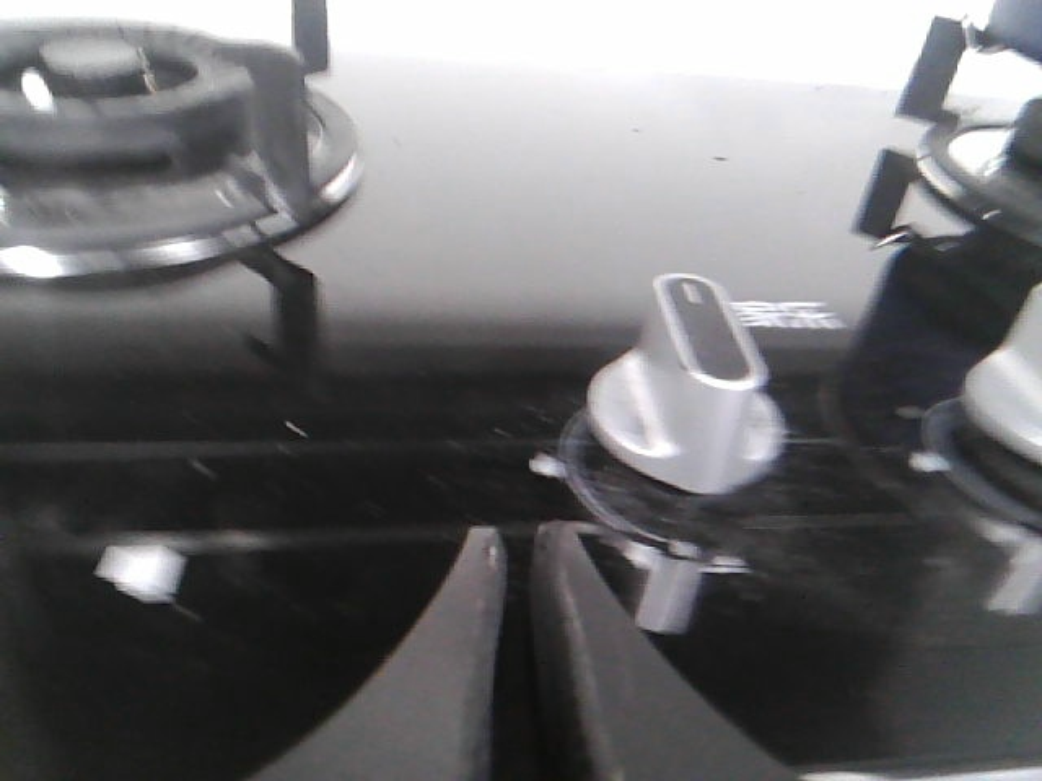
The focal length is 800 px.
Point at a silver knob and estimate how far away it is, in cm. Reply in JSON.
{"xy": [681, 414], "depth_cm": 16.8}
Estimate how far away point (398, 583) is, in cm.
16.0
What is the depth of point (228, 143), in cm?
29.0
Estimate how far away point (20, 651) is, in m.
0.142
